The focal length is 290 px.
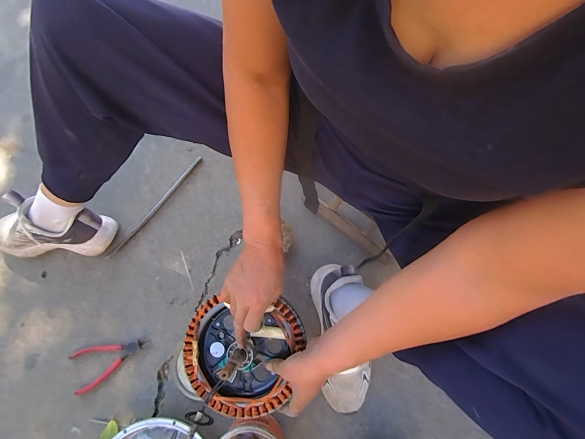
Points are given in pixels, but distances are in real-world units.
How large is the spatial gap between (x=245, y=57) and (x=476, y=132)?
23.4 cm

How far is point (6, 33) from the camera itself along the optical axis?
0.808 m

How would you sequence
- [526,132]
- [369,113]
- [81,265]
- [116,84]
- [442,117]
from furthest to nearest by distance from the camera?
[81,265] → [116,84] → [369,113] → [442,117] → [526,132]

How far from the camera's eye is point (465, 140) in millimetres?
176

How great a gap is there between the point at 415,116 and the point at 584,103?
3.10 inches

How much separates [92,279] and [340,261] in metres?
0.537

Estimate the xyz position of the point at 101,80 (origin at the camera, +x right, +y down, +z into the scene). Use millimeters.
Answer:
(-223, -162, 334)

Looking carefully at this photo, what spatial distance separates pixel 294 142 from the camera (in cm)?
41.7

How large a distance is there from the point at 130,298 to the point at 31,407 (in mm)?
241

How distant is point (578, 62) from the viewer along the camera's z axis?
0.421 ft

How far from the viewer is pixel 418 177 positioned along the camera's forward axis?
0.784 feet

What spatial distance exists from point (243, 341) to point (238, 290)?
0.085m

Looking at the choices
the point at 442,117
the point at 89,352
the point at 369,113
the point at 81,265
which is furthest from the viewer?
the point at 81,265

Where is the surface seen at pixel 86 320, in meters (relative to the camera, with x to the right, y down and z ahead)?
(-0.419, 0.205, 0.583)

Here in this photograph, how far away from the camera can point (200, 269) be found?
2.040 feet

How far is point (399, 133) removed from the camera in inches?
7.93

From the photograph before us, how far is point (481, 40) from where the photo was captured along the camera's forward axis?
15.3cm

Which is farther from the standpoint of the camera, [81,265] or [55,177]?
[81,265]

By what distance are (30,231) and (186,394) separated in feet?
1.395

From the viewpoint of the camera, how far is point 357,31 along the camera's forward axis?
0.183 metres

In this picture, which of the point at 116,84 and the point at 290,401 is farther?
the point at 290,401

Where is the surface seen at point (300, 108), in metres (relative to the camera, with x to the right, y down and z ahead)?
(0.011, -0.147, 0.381)
